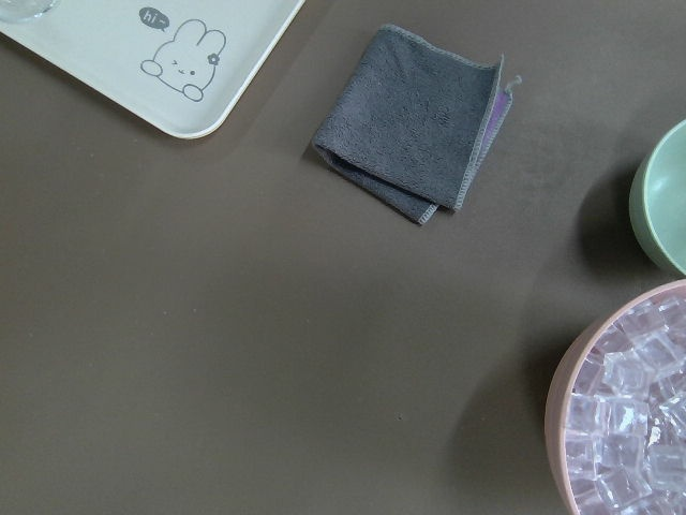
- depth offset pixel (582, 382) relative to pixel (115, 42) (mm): -113
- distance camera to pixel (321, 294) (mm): 389
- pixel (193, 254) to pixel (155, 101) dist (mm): 132
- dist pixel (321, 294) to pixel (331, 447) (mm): 116
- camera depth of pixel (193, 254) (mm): 392
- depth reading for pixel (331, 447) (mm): 373
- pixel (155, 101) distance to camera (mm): 408
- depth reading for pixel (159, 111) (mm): 407
